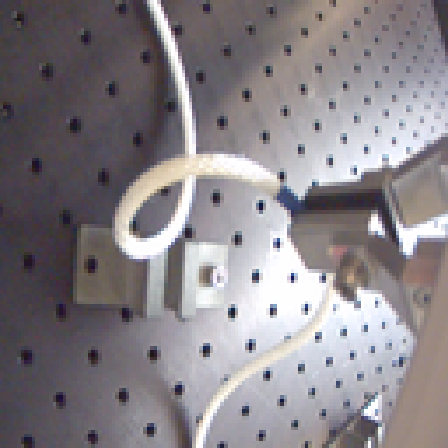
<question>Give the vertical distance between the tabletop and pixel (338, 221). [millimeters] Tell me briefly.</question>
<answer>Measured up from the tabletop, pixel (338, 221) is at 109 mm.</answer>
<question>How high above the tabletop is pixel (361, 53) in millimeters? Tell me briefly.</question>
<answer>Measured up from the tabletop, pixel (361, 53) is at 0 mm.</answer>
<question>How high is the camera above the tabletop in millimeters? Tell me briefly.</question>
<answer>The camera is 180 mm above the tabletop.</answer>
